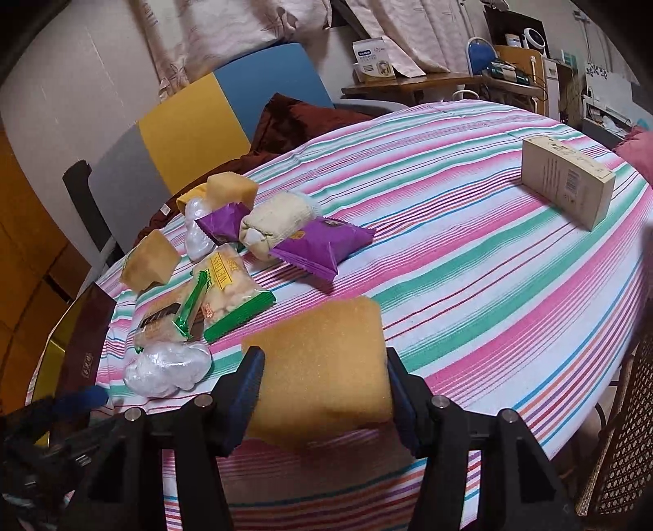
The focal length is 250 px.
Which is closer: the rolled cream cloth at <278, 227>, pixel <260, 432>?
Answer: pixel <260, 432>
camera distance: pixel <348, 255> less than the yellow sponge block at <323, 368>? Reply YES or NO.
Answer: NO
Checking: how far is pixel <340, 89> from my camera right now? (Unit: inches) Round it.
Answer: 42in
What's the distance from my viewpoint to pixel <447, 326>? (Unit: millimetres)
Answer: 127mm
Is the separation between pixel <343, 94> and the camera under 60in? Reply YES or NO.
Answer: YES
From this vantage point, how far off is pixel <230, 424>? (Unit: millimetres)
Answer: 68mm
